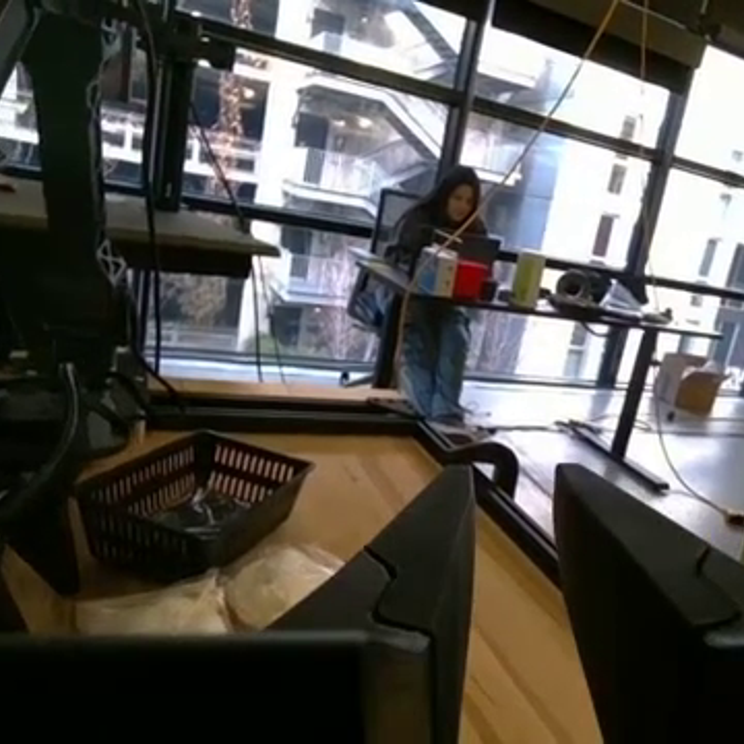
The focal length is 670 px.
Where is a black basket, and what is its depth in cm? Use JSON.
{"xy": [213, 476], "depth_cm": 57.7}
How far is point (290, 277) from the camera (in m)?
3.46
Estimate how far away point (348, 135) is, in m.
3.41
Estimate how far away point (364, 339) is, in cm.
366.2
